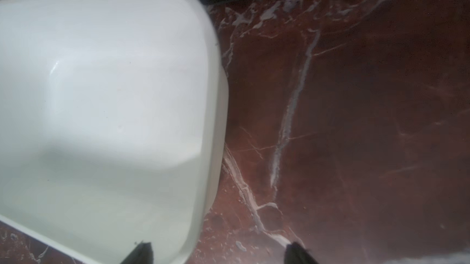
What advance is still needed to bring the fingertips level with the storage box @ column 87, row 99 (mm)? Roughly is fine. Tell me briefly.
Something like 144mm.

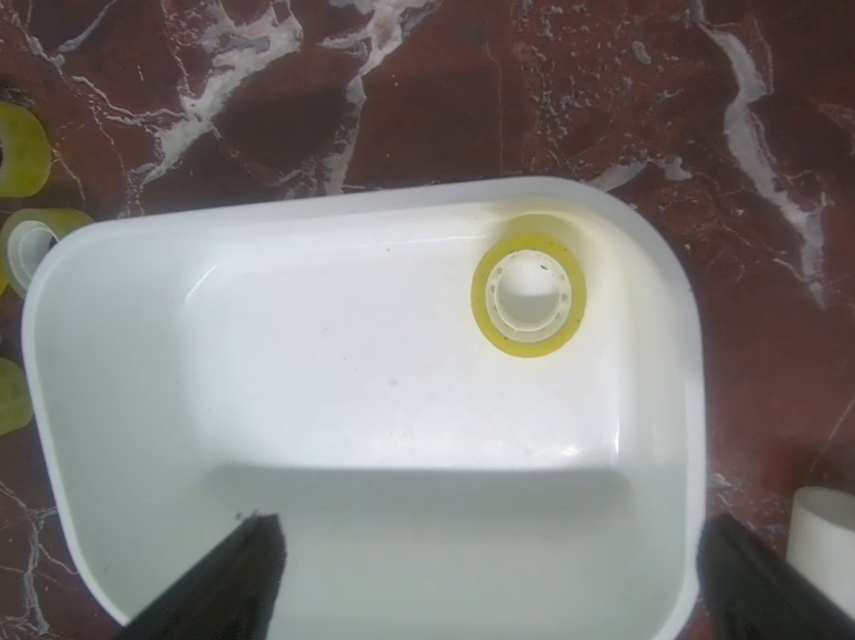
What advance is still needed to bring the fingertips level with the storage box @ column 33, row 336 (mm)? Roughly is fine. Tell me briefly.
Something like 80mm.

